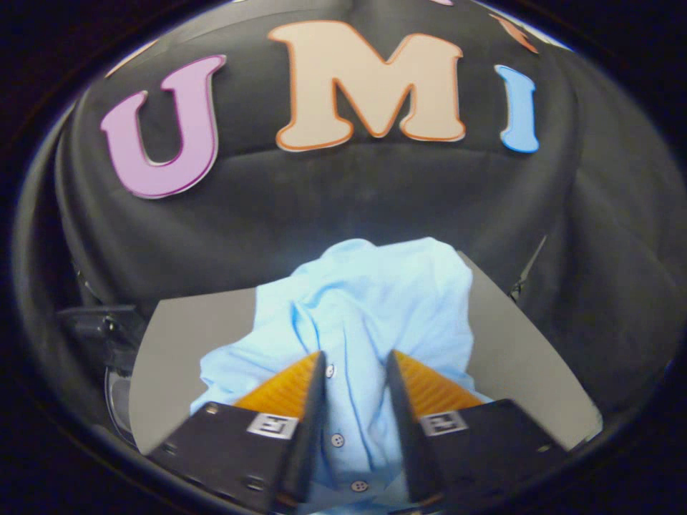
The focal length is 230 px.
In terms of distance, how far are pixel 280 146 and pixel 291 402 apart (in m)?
0.394

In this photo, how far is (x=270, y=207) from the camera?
40.4 cm

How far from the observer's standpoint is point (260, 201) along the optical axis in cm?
39.5

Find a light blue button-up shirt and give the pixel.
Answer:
(362, 300)

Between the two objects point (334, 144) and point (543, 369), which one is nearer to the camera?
point (543, 369)

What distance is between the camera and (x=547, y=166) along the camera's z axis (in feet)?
1.232

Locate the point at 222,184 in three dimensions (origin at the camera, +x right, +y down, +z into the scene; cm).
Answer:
(-21.7, -15.0, 36.3)

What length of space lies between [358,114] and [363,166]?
0.108m

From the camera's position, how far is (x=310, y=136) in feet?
1.110

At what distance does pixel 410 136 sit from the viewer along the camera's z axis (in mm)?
348

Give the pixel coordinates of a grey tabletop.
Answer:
(197, 336)

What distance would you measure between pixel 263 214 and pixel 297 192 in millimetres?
77

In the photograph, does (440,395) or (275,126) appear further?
(275,126)

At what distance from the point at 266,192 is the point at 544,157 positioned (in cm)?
64.5

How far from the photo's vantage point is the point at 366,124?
0.330m

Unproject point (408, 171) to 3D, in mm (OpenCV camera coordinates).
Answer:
(116, -183, 393)

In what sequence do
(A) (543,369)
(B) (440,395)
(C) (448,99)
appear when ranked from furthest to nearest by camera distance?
(C) (448,99)
(A) (543,369)
(B) (440,395)

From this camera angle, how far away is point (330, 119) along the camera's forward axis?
32.0 centimetres

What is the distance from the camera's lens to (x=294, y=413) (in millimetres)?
69
